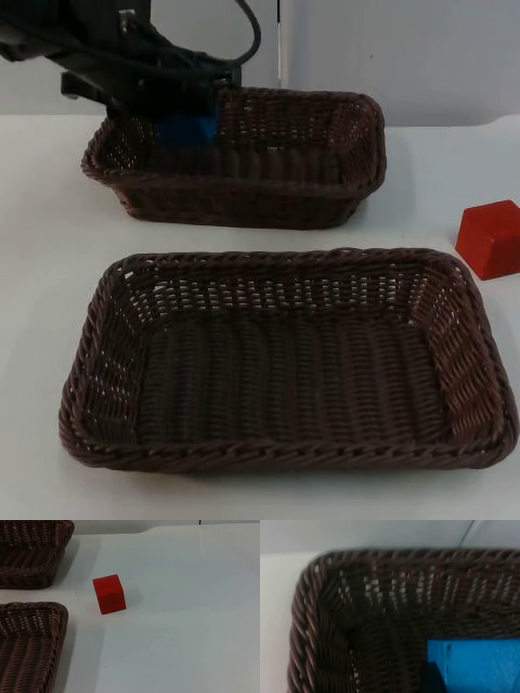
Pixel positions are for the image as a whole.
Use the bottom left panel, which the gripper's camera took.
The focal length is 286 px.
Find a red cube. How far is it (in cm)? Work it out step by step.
Location: (109, 594)
Endpoints: (105, 576), (114, 611)
Apparent size = √((114 − 105)² + (611 − 576)²) = 36 px
Actual size ≈ 6.7 cm
Depth = focal length × actual size ÷ apparent size = 286 × 6.7 ÷ 36 = 53.2 cm
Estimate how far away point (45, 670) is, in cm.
39.1
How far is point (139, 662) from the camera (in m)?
0.471
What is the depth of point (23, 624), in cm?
49.2
